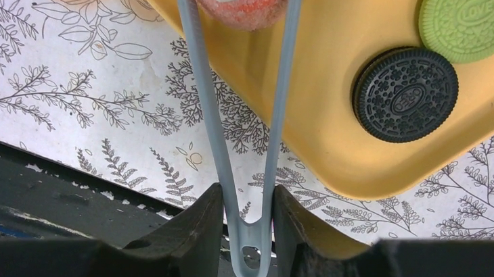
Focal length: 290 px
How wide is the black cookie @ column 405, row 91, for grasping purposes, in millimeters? approx. 47 millimeters
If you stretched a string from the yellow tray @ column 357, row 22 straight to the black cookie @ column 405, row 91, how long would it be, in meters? approx. 0.039 meters
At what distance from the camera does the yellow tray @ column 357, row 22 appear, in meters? approx. 0.137 meters
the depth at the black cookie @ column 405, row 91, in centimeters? approx. 13.5 centimeters
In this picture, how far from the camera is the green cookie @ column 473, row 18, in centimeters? approx. 12.6 centimeters
